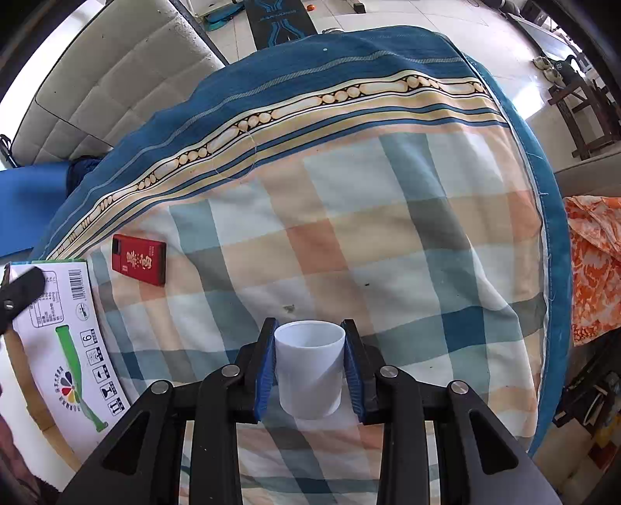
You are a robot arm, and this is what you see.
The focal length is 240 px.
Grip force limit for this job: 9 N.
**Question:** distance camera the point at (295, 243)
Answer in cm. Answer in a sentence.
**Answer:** The estimated depth of the point at (295, 243) from the camera is 13.7 cm.

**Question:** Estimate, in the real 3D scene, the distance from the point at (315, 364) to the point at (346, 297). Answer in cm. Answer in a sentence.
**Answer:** In the real scene, the point at (315, 364) and the point at (346, 297) are separated by 5.4 cm, point to point.

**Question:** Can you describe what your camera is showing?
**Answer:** A black gripper with blue pads is around a white cup above a checked cloth, with a small red packet and a white printed box nearby.

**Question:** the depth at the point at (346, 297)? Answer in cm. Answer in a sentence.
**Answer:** The camera sees the point at (346, 297) at a depth of 13.5 cm.

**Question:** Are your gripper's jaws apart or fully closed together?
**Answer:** The jaws are apart, with a white cup between them.

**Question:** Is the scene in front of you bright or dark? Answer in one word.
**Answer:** Bright

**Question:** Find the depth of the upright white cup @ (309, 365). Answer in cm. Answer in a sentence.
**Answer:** The upright white cup @ (309, 365) sits 8.8 cm from the camera.

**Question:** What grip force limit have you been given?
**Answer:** 9 N

